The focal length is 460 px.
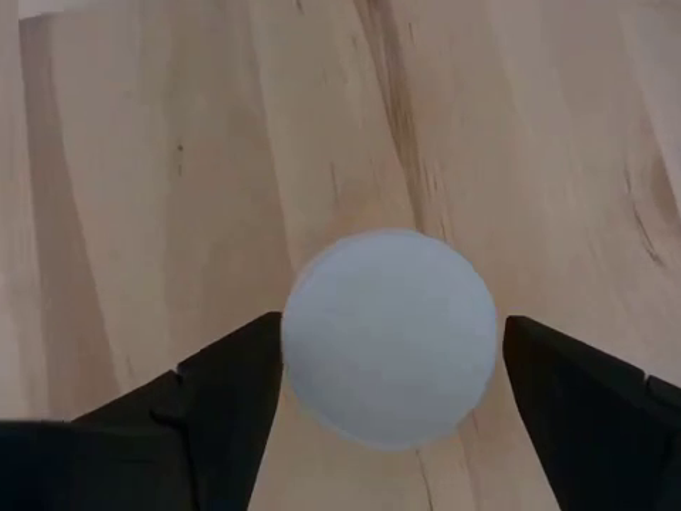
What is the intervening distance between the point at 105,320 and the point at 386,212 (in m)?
0.106

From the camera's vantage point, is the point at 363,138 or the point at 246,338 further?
the point at 363,138

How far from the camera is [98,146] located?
0.574ft

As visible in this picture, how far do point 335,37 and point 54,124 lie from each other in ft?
0.365

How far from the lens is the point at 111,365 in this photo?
0.528 feet

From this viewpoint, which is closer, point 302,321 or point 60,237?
point 302,321

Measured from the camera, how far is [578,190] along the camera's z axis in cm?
15.8

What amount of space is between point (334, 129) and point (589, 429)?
0.129 meters

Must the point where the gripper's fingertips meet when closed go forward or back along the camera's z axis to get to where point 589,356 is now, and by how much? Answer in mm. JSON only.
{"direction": "back", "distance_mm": 29}

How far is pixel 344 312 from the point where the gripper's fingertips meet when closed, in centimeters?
2.5

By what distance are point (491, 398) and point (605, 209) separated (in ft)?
0.252

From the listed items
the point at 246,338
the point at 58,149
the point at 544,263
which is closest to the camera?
the point at 246,338

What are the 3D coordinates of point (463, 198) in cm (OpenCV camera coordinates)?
(4.3, -2.0, 16.1)

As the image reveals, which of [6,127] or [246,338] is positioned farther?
[6,127]

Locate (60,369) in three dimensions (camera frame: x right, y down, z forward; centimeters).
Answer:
(-9.7, 4.0, 16.2)

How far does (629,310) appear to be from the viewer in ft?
0.492

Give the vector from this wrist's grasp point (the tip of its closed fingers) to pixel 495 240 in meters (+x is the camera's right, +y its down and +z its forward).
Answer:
(0.039, -0.025, 0.049)

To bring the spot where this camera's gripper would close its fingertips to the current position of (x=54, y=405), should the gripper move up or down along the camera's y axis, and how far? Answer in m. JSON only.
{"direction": "down", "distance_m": 0.031}

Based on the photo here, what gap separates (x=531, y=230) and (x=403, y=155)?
2.05 inches

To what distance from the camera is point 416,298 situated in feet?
0.293

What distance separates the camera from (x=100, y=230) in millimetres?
169

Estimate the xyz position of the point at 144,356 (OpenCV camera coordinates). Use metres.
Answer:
(-0.067, 0.035, 0.160)

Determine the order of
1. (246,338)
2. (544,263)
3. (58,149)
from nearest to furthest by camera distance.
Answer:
(246,338) → (544,263) → (58,149)

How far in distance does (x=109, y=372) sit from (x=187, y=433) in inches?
4.68

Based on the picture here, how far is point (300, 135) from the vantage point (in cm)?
16.9

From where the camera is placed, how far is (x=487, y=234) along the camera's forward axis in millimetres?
158

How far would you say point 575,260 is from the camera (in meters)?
0.154
